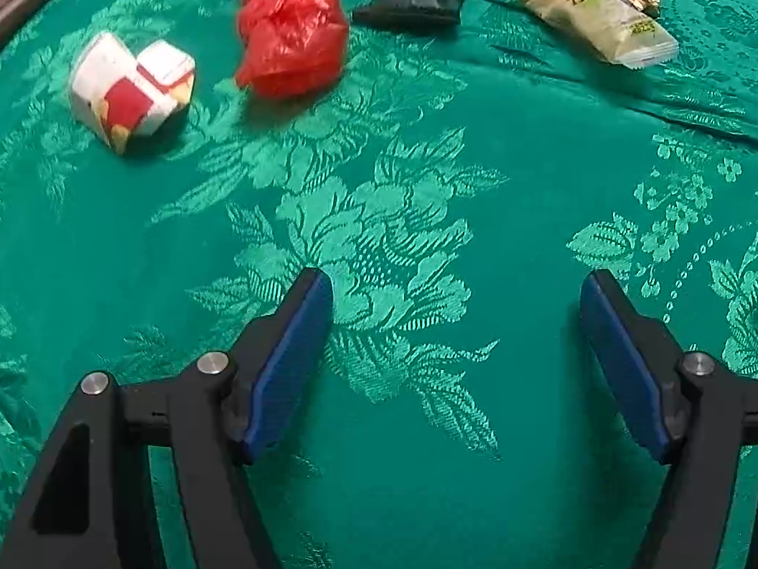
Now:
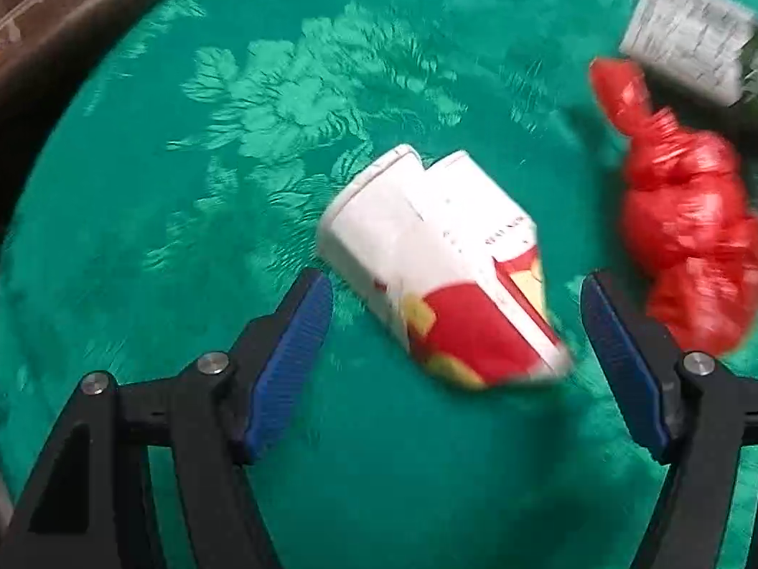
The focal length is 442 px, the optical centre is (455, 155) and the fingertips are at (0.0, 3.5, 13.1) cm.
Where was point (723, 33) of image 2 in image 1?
out of view
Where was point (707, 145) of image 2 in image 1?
out of view
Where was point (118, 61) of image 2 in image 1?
out of view
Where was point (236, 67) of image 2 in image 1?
[52, 53]
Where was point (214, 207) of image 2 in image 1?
[31, 123]
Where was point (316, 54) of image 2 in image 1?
[96, 28]
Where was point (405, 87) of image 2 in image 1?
[141, 25]
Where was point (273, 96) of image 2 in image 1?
[69, 58]
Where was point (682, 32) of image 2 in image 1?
out of view
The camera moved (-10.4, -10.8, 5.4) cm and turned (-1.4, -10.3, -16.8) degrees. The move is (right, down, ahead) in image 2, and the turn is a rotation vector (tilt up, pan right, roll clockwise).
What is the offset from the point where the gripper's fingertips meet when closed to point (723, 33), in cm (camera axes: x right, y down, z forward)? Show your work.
In image 1: out of view, so can't triangulate
Depth by eye ≈ 17.3 cm
Right of the camera ≈ 12.6 cm
Down from the camera ≈ -5.7 cm
From the fingertips = (right, down, depth) - fingertips = (12.6, -5.7, 17.3) - (0.0, 3.5, 13.1) = (12.6, -9.2, 4.2) cm
Would the fingertips close on that exact spot? no
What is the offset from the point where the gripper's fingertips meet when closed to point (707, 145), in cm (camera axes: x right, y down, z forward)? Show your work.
In image 1: out of view, so can't triangulate
Depth by eye ≈ 14.1 cm
Right of the camera ≈ 9.1 cm
Down from the camera ≈ -0.4 cm
From the fingertips = (right, down, depth) - fingertips = (9.1, -0.4, 14.1) - (0.0, 3.5, 13.1) = (9.1, -3.9, 1.0) cm
Would the fingertips close on that exact spot? no
